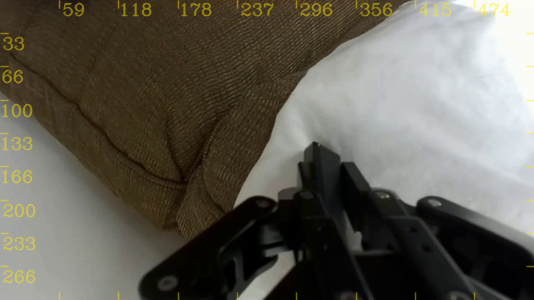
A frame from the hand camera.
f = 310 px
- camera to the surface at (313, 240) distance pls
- approximately 92 mm
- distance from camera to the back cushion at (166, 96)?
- approximately 280 mm
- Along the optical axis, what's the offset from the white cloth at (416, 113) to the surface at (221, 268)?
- approximately -84 mm
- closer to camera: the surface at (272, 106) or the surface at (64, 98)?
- the surface at (272, 106)
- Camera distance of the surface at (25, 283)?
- approximately 409 mm
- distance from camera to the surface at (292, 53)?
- approximately 332 mm
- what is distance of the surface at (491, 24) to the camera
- approximately 189 mm
